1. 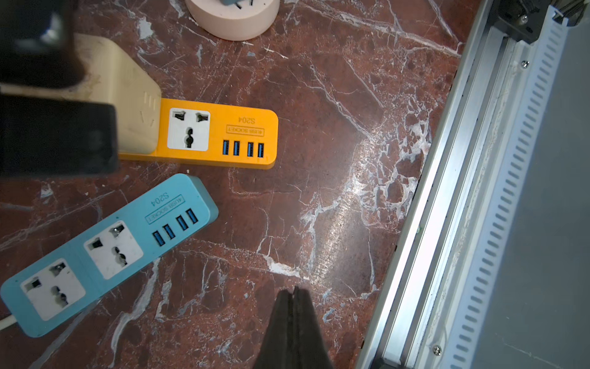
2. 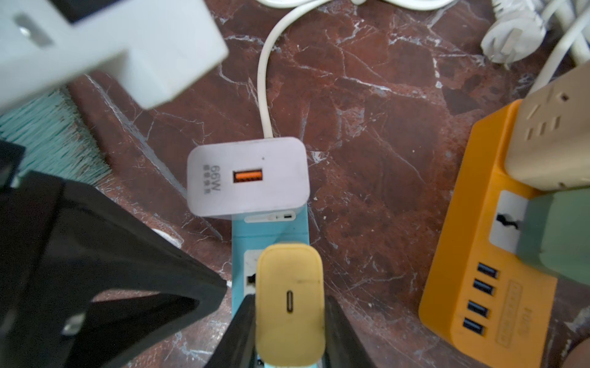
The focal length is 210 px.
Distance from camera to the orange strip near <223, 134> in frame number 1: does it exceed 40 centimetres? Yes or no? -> No.
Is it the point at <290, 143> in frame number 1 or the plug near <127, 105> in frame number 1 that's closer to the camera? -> The plug near <127, 105> in frame number 1.
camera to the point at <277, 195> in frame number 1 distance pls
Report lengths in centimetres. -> Approx. 22.1 centimetres.
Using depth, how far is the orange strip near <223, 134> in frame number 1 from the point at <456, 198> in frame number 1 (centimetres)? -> Approx. 27.7 centimetres.
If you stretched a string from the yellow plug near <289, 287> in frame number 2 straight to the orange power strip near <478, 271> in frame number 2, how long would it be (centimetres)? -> Approx. 12.1 centimetres.
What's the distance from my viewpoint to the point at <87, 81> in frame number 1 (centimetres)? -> Approx. 11.7 centimetres.
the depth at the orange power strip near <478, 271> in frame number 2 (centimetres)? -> Approx. 12.3 centimetres.
